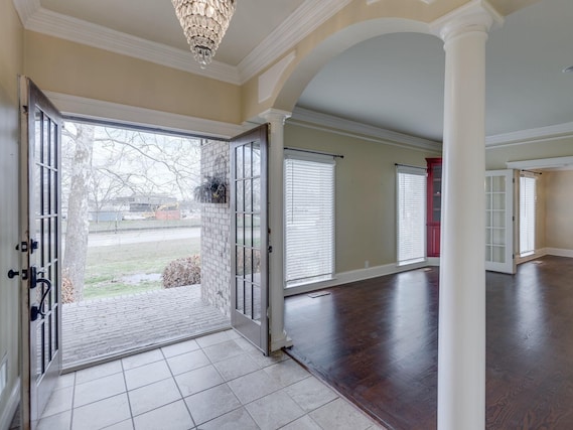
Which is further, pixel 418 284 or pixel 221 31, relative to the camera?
pixel 418 284

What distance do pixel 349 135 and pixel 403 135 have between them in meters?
1.45

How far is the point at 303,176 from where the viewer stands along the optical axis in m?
4.90

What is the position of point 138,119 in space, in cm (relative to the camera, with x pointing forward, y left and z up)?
(295, 138, 89)

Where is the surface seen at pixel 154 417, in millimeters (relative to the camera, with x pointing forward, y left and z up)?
(2208, 921, -1419)

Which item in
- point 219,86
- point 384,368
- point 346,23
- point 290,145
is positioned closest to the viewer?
point 346,23

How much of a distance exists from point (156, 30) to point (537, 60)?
3707 millimetres

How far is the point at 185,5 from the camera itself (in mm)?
1662

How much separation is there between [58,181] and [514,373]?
416 cm

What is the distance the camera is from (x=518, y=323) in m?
3.59

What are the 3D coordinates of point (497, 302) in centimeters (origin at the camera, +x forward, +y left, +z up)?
(435, -308, -127)

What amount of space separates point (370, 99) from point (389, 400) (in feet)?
11.7

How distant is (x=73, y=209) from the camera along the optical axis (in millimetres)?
5589

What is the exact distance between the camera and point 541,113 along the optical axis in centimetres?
467

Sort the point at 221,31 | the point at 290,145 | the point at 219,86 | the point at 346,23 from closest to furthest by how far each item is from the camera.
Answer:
1. the point at 221,31
2. the point at 346,23
3. the point at 219,86
4. the point at 290,145

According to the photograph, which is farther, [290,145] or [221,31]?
[290,145]

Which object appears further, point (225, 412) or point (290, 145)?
point (290, 145)

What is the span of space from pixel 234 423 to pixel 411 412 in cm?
125

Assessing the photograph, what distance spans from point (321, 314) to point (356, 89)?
2.91m

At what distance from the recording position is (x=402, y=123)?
5377mm

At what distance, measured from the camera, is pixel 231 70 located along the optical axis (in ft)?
11.1

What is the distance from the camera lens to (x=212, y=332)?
11.5 ft

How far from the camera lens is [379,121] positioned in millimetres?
5276
